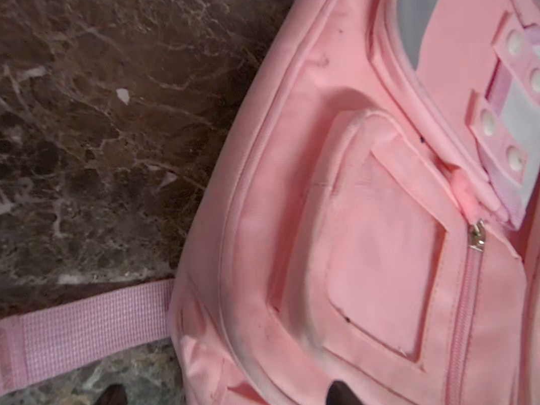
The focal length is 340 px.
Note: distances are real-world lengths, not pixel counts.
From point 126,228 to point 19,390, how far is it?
0.072m

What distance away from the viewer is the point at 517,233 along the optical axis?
0.240 m

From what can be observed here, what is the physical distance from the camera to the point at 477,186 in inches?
8.15

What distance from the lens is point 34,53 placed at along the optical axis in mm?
133

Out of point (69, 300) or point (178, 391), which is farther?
point (178, 391)

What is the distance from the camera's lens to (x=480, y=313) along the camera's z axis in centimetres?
19.6

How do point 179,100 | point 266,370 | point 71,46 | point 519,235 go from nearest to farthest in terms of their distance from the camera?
1. point 266,370
2. point 71,46
3. point 179,100
4. point 519,235

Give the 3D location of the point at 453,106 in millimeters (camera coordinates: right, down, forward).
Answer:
(97, -48, 200)

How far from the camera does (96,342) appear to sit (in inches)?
5.36

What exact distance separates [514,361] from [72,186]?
241 mm

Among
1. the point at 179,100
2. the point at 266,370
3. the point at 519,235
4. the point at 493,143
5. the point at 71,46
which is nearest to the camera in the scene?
the point at 266,370

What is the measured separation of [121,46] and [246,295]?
4.80 inches

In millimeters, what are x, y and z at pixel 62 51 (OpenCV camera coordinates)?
(-92, -62, 139)

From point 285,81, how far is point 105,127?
0.082 metres

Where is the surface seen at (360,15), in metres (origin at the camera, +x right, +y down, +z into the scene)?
(0.041, -0.082, 0.169)

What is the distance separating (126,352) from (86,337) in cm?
1.9

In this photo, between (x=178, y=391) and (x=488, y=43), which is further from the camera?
(x=488, y=43)

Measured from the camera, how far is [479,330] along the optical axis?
193 millimetres

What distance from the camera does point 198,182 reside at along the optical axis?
16.8 centimetres

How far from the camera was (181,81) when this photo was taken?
0.551 feet

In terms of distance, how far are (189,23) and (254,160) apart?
0.092m

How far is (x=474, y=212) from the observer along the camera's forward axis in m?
0.204

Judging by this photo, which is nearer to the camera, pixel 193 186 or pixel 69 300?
pixel 69 300
